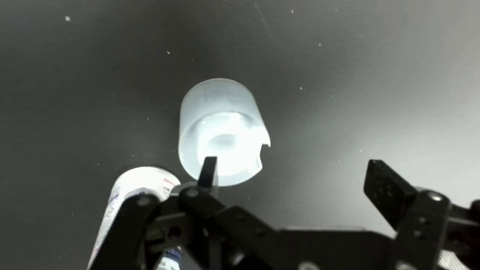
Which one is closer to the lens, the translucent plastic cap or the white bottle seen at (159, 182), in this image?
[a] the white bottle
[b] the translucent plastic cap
[b]
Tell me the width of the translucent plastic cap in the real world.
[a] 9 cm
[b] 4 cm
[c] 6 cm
[c]
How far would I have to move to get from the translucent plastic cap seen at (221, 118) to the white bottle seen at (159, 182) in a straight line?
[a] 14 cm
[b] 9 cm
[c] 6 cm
[b]
